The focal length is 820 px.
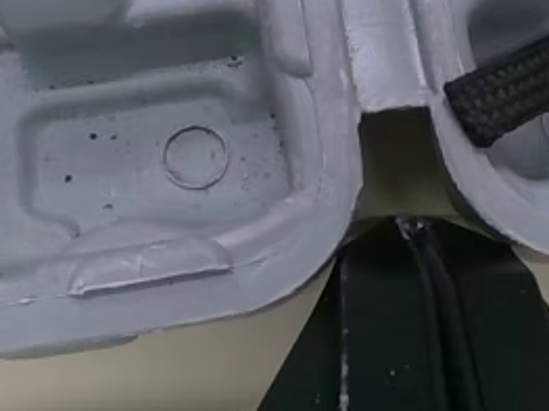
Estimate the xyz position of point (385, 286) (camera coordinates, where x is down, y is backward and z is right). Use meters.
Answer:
(0.008, -0.080, 0.011)

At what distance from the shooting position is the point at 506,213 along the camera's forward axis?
0.270ft

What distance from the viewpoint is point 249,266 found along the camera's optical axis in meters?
0.082

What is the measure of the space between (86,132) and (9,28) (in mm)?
15

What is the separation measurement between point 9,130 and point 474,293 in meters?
0.060

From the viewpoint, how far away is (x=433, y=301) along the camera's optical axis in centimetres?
7.9

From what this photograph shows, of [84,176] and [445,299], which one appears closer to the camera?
[445,299]

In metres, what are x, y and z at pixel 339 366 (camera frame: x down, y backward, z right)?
(0.014, -0.071, 0.006)

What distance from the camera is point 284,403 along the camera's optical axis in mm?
71

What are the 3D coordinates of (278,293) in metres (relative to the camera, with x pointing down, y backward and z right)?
(0.009, -0.081, 0.001)

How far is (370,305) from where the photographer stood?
7.7 cm

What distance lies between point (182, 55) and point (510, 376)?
5.8 centimetres

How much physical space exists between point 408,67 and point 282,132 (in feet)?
0.052

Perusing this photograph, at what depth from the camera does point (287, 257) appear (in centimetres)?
8.2

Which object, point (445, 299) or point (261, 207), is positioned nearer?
point (445, 299)

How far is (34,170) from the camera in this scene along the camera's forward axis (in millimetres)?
102

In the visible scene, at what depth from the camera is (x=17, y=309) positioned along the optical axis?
0.083 meters

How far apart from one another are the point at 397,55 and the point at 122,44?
3.5 centimetres

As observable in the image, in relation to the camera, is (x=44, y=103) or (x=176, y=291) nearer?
(x=176, y=291)

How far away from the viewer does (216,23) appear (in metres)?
0.100
